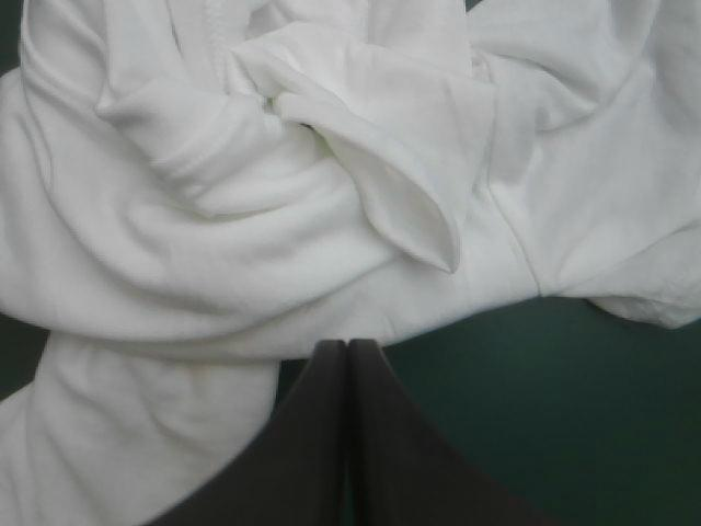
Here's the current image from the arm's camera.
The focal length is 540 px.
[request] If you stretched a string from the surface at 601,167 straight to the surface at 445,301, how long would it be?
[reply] roughly 3.1 in
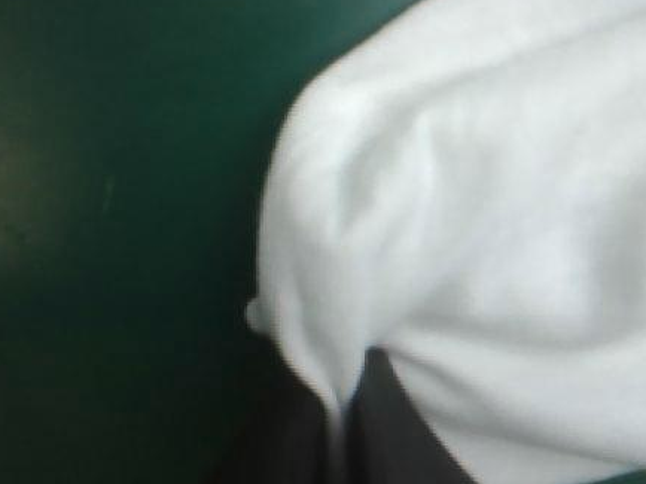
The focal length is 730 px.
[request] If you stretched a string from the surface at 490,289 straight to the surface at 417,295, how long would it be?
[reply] roughly 0.5 in
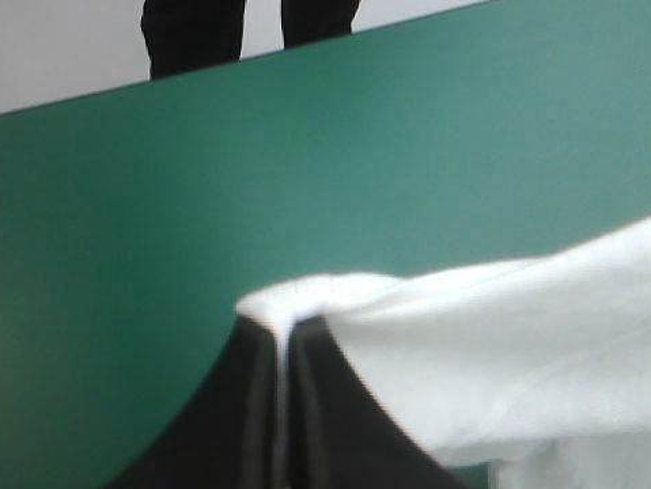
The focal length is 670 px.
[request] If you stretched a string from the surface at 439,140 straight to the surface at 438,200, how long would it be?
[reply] roughly 1.7 in
